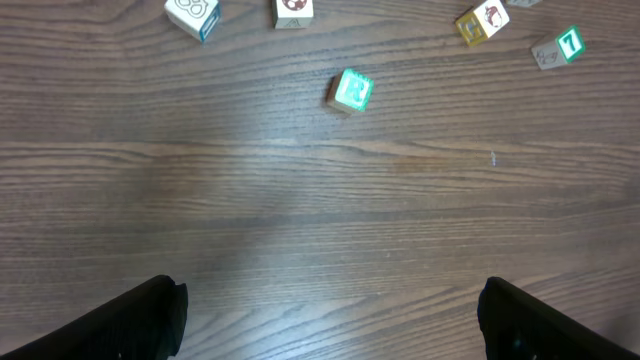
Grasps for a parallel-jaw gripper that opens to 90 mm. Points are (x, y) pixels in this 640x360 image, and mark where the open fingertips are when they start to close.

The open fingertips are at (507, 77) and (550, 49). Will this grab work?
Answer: No

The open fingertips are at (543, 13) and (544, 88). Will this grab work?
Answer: Yes

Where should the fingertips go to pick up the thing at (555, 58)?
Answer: [[522, 37], [575, 61]]

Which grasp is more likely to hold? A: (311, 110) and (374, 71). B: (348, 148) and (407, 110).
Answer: A

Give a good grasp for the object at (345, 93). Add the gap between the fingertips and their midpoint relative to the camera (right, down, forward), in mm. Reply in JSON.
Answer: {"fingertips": [[320, 82], [370, 105]], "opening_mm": 53, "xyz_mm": [23, -82, 308]}

